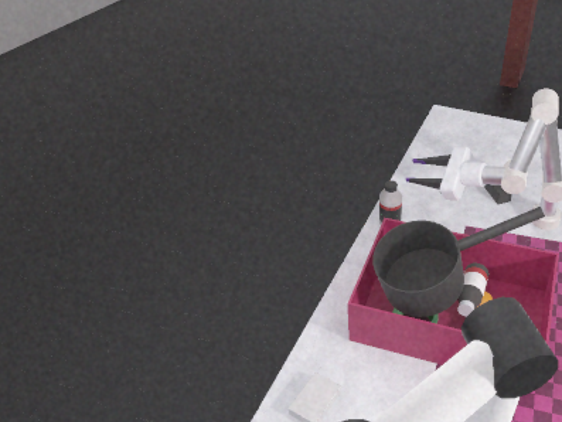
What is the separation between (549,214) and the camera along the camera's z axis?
4.622 ft

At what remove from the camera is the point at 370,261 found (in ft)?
4.18

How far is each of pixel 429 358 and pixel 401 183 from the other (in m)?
0.57

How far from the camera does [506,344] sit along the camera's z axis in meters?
0.64

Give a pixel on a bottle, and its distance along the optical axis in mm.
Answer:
(390, 203), 1433 mm

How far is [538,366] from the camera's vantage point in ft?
2.07

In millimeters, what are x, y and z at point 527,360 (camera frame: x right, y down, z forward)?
(261, 159, 617)

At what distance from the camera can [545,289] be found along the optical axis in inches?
50.58

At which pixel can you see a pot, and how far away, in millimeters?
[429,262], 1236 millimeters

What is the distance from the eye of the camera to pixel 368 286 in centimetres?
131.2

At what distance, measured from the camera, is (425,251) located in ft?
4.12

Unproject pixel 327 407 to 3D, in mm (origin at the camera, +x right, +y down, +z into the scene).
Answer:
(89, 369, 1133)

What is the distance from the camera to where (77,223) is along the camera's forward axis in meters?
2.69
